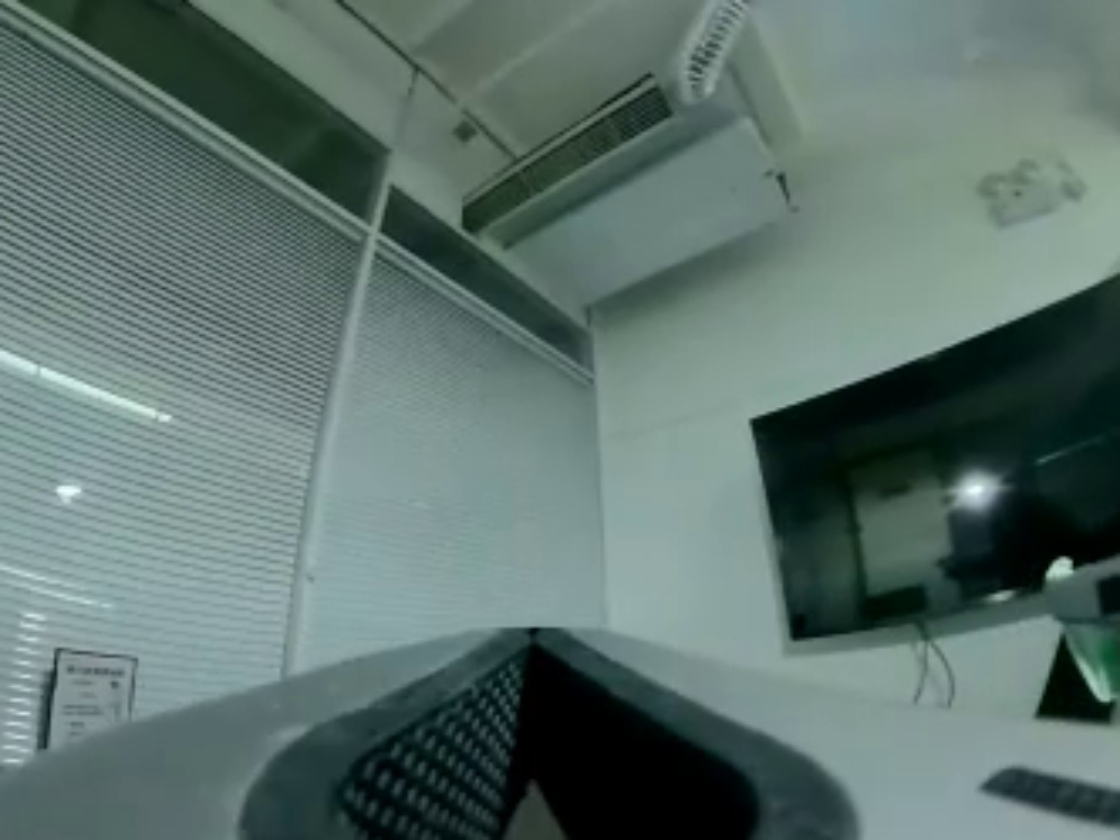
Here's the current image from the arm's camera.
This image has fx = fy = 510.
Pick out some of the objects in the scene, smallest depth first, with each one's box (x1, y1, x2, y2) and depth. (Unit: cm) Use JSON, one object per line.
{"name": "white window blind", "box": [300, 243, 604, 668], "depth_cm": 156.3}
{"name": "white air conditioner", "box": [462, 78, 793, 304], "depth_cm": 181.5}

